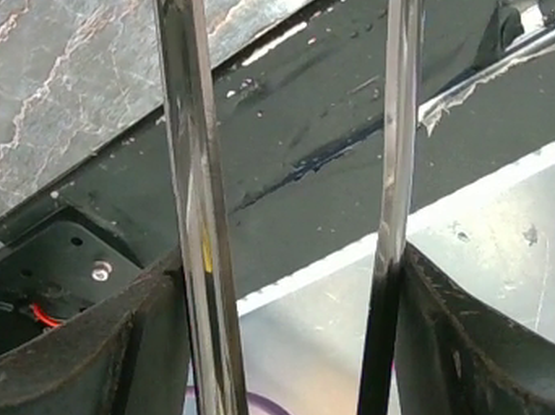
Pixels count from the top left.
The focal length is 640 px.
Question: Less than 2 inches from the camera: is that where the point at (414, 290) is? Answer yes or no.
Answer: No

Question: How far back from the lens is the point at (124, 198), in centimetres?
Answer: Roughly 31.3 centimetres.

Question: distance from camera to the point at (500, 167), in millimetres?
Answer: Close to 291 millimetres.

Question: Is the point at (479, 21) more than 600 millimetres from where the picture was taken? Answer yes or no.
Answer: No

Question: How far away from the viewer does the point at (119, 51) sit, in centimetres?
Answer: Looks like 25.8 centimetres.

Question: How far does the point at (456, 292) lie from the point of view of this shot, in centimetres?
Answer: 10.9 centimetres from the camera.

